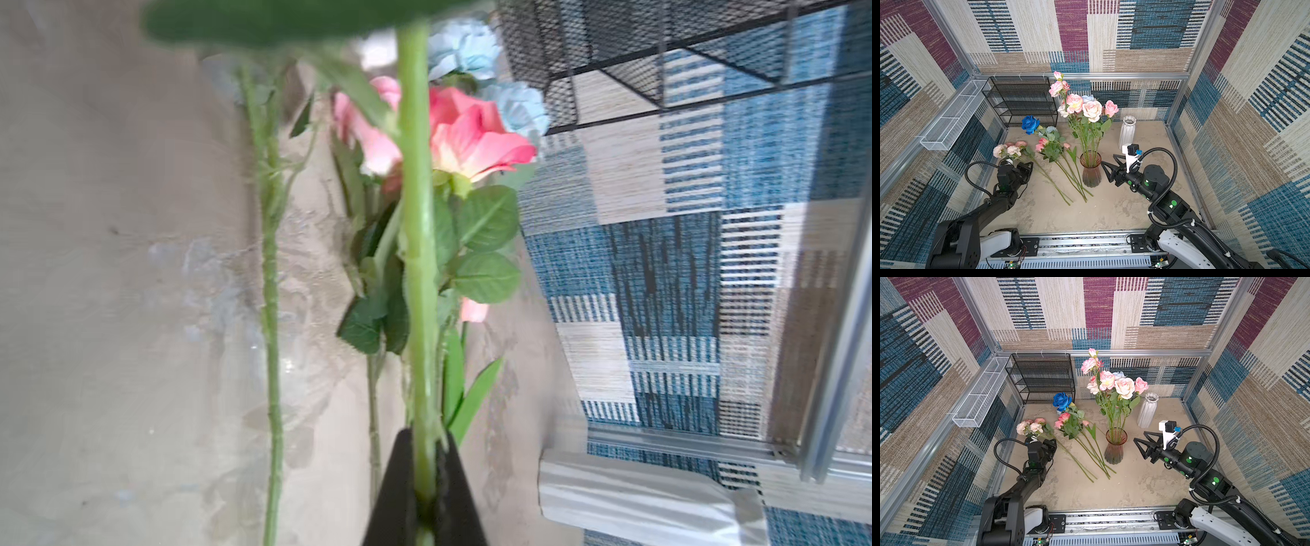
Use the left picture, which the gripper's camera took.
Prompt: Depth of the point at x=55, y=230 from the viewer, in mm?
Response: 121mm

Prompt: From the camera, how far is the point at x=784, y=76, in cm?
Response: 37.1cm

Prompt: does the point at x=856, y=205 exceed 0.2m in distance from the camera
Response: Yes

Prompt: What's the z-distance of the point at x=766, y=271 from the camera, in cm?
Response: 53.1cm

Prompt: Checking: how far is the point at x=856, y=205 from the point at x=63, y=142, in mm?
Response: 667mm

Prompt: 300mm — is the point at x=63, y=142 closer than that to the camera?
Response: Yes

